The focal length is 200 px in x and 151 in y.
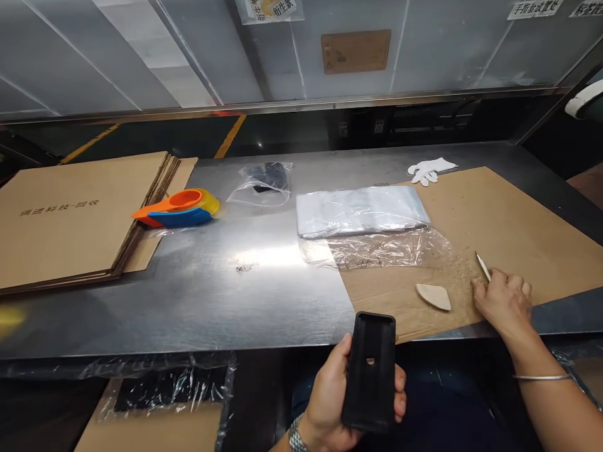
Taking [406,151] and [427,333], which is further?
[406,151]

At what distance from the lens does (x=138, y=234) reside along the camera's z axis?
0.561 m

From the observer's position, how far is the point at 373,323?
9.48 inches

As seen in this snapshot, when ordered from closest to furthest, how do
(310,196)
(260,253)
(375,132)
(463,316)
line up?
(463,316)
(260,253)
(310,196)
(375,132)

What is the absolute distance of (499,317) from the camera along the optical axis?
0.822ft

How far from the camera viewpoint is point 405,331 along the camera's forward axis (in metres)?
0.319

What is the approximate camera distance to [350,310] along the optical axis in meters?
0.356

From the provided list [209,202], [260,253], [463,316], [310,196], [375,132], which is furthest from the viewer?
[375,132]

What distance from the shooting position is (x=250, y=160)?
0.704m

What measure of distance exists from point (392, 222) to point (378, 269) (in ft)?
0.472

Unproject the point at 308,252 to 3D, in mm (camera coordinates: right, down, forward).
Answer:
(16, 77, 445)

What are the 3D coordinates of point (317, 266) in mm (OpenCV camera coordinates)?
(36, 113, 420)

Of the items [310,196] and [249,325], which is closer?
[249,325]

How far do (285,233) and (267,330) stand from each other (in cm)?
25.6

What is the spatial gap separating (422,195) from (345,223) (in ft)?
0.820

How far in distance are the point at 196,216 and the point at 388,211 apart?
1.555 feet

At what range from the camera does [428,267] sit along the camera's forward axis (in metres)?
0.371

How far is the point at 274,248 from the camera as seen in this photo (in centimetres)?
47.5

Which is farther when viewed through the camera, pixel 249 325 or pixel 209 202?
pixel 209 202

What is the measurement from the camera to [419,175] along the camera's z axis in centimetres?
52.2

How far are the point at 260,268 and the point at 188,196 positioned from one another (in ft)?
1.064

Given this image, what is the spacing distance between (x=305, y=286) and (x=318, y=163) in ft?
1.615

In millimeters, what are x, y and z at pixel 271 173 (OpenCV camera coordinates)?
(-77, -188, 556)
